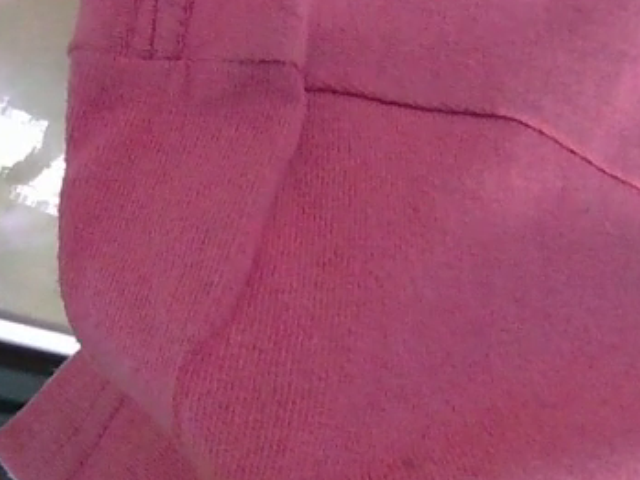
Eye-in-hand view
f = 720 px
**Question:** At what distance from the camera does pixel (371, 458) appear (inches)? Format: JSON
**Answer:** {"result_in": 3.5}

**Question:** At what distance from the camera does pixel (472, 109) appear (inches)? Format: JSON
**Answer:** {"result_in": 7.1}

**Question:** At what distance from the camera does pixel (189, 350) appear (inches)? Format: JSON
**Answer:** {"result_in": 3.6}

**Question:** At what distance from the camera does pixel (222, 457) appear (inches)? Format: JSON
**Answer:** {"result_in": 3.3}

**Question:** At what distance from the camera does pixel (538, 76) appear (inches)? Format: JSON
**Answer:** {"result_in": 7.5}

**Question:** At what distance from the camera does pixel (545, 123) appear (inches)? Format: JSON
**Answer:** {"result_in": 7.5}

